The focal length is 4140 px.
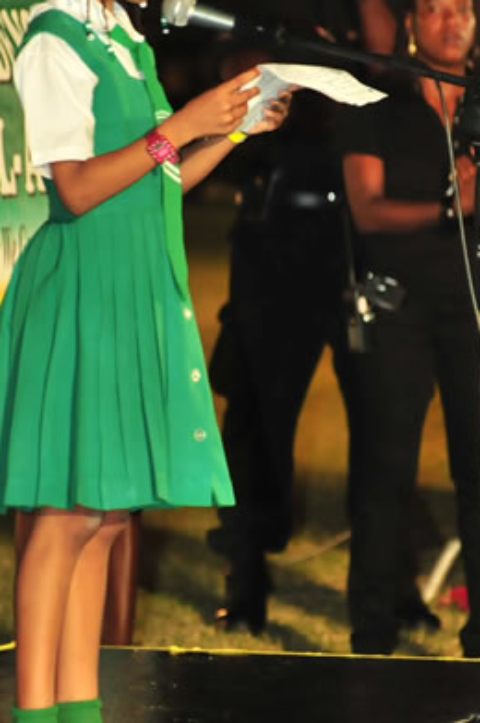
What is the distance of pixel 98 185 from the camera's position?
717cm

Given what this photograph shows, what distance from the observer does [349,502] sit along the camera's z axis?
11347mm

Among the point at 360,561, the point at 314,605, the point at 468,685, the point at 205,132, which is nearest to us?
the point at 205,132

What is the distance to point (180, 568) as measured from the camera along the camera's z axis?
14.5 m

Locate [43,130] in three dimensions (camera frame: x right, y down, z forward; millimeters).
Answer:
(-344, -403, 7231)

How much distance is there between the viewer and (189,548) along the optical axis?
15256 mm

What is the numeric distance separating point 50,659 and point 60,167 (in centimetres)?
92

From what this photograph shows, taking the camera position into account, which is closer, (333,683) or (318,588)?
(333,683)

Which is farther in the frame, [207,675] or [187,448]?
[207,675]

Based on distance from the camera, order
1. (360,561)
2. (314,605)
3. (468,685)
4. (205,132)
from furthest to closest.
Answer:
(314,605) > (360,561) > (468,685) > (205,132)

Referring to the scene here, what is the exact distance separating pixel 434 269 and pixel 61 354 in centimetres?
354

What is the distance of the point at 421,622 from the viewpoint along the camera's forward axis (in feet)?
41.0

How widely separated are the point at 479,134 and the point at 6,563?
24.3 feet

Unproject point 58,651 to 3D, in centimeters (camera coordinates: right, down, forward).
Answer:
(-33, 53, 762)

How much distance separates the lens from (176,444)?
24.4ft

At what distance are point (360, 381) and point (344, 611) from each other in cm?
229

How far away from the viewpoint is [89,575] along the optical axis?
7.58 m

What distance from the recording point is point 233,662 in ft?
31.5

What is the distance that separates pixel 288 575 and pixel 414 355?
3.41m

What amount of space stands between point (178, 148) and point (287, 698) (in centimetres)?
210

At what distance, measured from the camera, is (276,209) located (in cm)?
1199

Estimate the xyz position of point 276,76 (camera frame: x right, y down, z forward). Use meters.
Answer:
(0.06, -0.49, 7.10)

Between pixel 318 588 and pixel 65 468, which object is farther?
pixel 318 588
